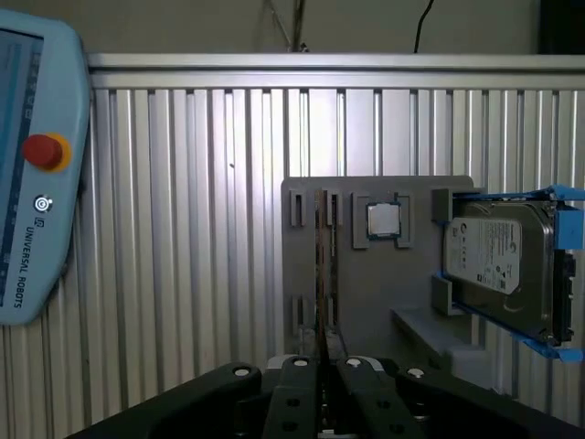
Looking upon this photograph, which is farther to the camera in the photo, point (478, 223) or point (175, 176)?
point (175, 176)

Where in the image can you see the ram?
[320,265]

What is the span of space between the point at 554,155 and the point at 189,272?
41.8 cm

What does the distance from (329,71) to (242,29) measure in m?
0.787

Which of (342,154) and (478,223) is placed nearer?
(478,223)

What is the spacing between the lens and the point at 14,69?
336mm

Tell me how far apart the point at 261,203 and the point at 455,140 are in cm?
22.0

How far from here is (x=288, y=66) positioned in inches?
14.75

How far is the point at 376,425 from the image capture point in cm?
7.7

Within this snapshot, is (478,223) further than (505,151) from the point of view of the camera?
No

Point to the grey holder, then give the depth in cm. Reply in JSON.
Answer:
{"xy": [366, 284], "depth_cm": 38.5}

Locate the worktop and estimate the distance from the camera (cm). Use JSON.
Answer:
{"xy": [184, 230], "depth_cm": 38.0}

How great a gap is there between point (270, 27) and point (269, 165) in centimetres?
83.9

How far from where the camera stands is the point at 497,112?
38.9 centimetres

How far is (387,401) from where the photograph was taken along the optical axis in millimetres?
87

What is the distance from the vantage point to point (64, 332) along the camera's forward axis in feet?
1.259

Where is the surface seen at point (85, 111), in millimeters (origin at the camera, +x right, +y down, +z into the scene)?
(-200, -108, 344)

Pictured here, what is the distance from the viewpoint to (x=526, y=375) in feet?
1.335

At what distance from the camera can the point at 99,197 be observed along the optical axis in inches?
14.73

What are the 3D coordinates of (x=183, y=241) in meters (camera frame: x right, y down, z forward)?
(-0.116, 0.019, 0.380)
